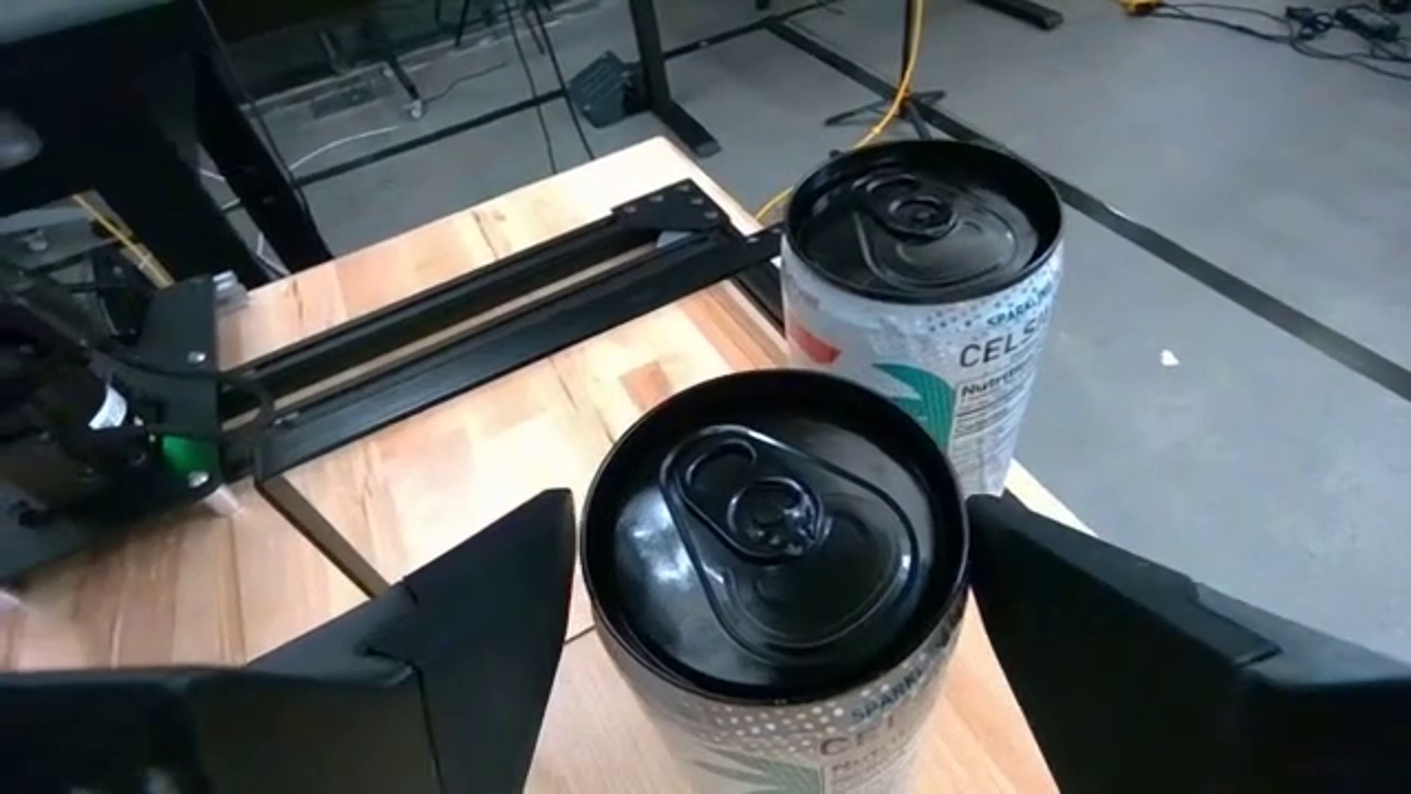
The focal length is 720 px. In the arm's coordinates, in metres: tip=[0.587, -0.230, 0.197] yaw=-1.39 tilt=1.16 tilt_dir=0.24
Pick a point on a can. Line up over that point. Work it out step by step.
Can: at (770, 550)
Spot straight below the gripper: (790, 517)
Gap right in the picture ≈ -0.003 m
Gap up in the picture ≈ -0.011 m
Picture right, in the arm's axes = (cos(yaw), sin(yaw)) = (cos(-1.39), sin(-1.39)) = (0.180, -0.984)
Picture up, in the arm's axes = (-sin(yaw), cos(yaw)) = (0.984, 0.180)
Move = gap right × picture right + gap up × picture up = -0.003 × (0.180, -0.984) + (-0.011) × (0.984, 0.180) = (-0.011, 0.001) m
Target = tip + move = (0.587, -0.230) + (-0.011, 0.001) = (0.576, -0.229) m
Distance to move = √((-0.011)² + 0.001²) = 0.011 m
Lined up before the move (within 0.02 m)? 0.011 < 0.02, so yes
